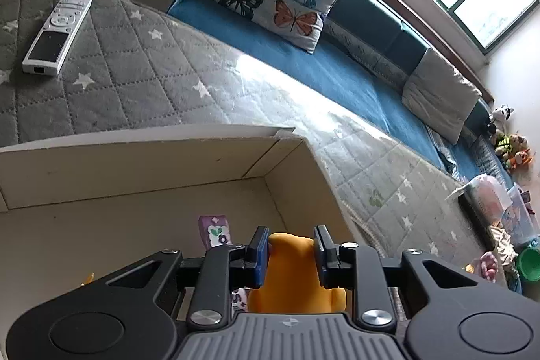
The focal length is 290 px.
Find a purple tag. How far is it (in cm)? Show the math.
Position in the image: (215, 231)
Endpoints: (199, 233), (229, 228)
Apparent size = sqrt((229 - 199)^2 + (233 - 228)^2) = 30 px
Actual size ≈ 2.1 cm
Depth = focal length * actual size / apparent size = 290 * 2.1 / 30 = 20.3 cm
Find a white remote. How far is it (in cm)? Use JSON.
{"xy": [58, 34], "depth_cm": 21.8}
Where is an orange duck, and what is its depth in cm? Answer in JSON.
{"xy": [290, 260], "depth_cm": 13.8}
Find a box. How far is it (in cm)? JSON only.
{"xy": [132, 158], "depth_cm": 16.8}
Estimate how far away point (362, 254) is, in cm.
9.6
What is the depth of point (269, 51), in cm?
114.1
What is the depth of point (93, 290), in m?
0.063
